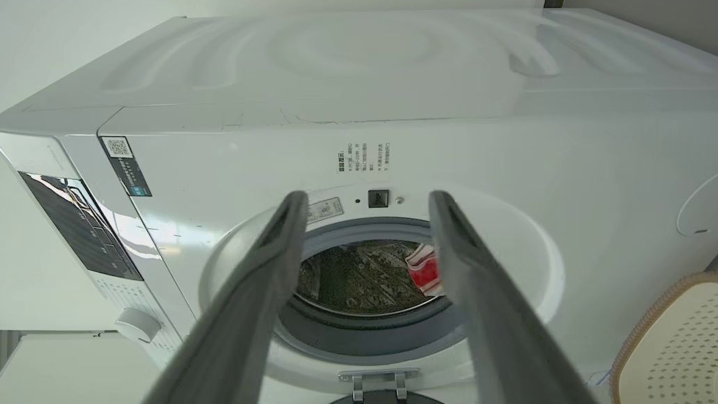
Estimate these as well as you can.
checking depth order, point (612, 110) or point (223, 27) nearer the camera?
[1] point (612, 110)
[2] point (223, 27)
[1] point (612, 110)

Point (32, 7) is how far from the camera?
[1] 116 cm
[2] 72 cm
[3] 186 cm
[2] 72 cm

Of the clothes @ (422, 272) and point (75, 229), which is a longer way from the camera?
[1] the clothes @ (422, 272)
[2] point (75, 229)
[1] the clothes @ (422, 272)

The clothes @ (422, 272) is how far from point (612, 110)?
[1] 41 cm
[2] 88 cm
[1] 41 cm

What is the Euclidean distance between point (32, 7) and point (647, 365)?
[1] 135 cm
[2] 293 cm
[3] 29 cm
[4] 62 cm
[1] 135 cm

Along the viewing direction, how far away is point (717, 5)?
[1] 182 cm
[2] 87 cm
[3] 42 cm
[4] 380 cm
[3] 42 cm

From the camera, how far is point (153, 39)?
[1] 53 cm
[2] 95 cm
[1] 53 cm

